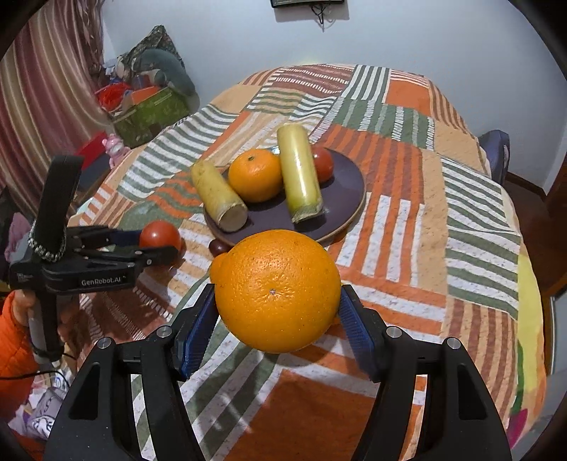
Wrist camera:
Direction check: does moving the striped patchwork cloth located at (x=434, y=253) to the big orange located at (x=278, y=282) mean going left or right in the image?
left
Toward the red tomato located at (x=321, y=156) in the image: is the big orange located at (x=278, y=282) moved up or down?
up
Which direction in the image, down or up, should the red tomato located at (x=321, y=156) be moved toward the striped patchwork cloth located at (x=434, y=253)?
down
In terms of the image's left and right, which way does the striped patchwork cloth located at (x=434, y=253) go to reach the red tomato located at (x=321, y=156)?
left
